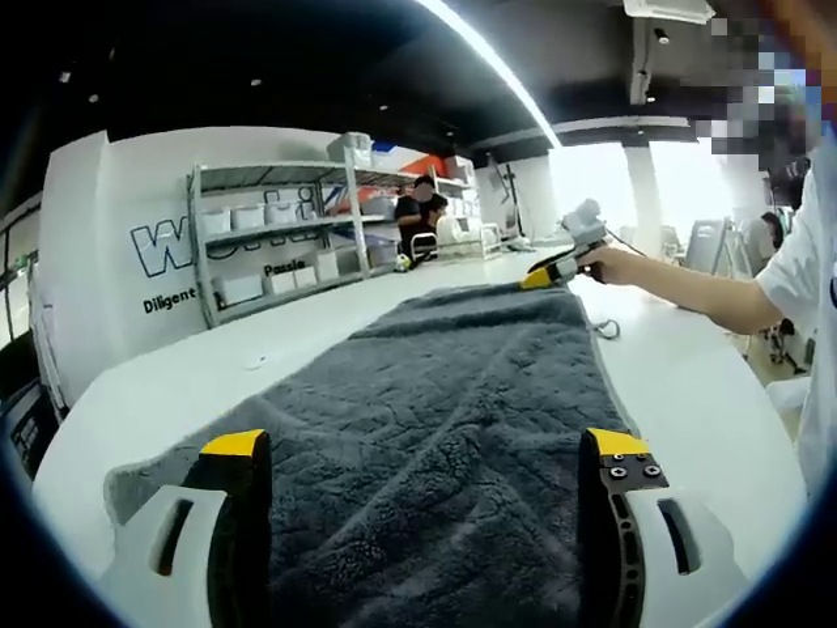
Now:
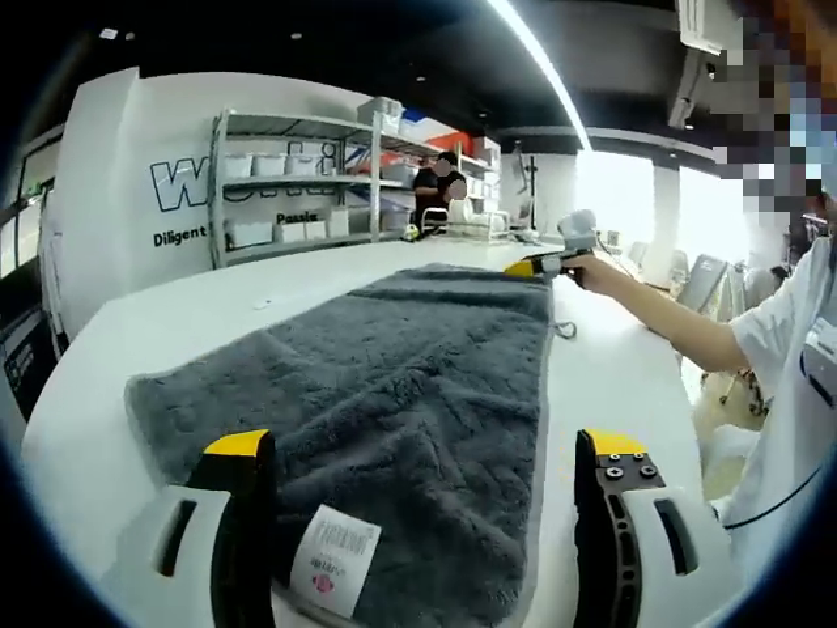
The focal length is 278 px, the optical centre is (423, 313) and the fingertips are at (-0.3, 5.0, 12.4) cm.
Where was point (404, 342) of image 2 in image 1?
[434, 385]
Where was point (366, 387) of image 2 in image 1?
[405, 463]
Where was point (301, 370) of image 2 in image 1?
[312, 448]
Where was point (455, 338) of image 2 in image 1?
[498, 368]
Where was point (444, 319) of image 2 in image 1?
[469, 347]
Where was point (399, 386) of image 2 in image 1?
[453, 455]
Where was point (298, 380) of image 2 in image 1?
[310, 462]
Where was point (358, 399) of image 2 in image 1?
[401, 486]
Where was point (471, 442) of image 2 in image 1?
[570, 506]
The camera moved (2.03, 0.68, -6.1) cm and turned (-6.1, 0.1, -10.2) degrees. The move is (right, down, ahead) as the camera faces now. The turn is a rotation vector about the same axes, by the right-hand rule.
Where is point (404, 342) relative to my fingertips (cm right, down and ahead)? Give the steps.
Match in image 1: (434, 385)
Lens distortion: small
With the camera's turn undone = (434, 385) rotated by (6.1, -0.1, 10.2) degrees = (423, 355)
Disparity in x = 423 - 404 = 19 px
Pixels from centre = 423 - 423 = 0 px
Depth = (focal length × move right - pixels from centre × move ahead) / disparity = (278 × 2.03 - 0 × (-6.1)) / 19 = (564.34 - 0) / 19 = 564.34 / 19 = 29.7 cm
Right of the camera = (x - centre x) × depth / focal length = (404 - 423) × 29.7 / 278 = -2.0 cm
Down from the camera = (y - centre y) × depth / focal length = (342 - 313) × 29.7 / 278 = 3.1 cm
From the fingertips = (right, down, depth) - fingertips = (-2.0, 3.1, 29.7) - (-0.3, 5.0, 12.4) = (-1.7, -1.9, 17.3) cm
Is that point where the fingertips would close? no
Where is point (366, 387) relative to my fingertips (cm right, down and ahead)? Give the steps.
Match in image 1: (405, 463)
Lens distortion: too large to triangulate
Depth by eye ≈ 21.1 cm
Right of the camera ≈ -4.5 cm
Down from the camera ≈ 5.9 cm
From the fingertips = (right, down, depth) - fingertips = (-4.5, 5.9, 21.1) - (-0.3, 5.0, 12.4) = (-4.2, 0.9, 8.7) cm
Is that point where the fingertips would close? no
